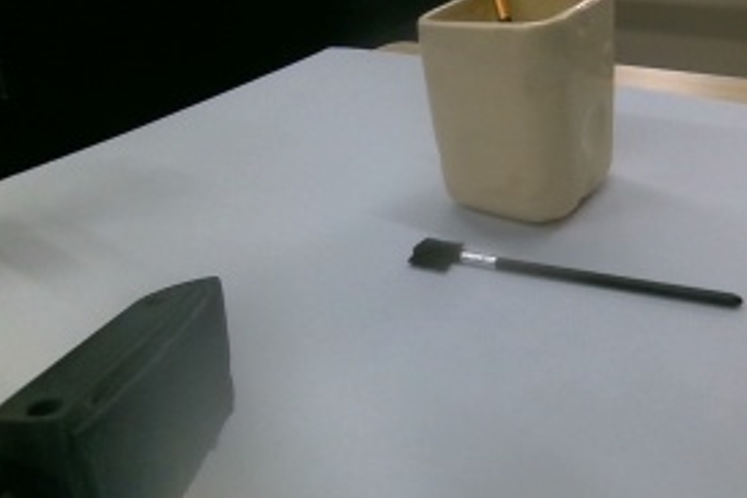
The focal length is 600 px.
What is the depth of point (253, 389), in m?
0.260
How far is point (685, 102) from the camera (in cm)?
43.6
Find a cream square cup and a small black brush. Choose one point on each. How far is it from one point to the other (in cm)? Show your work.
Cream square cup: pixel (521, 72), depth ≈ 27.6 cm
Small black brush: pixel (436, 255), depth ≈ 32.1 cm
Offset in the image plane ≈ 9.4 cm
Depth offset = 32.1 − 27.6 = 4.5 cm
Straight-line distance = √(offset in the image plane² + depth offset²) = √(9.4² + 4.5²) = 10.4 cm
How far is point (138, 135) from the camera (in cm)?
55.8
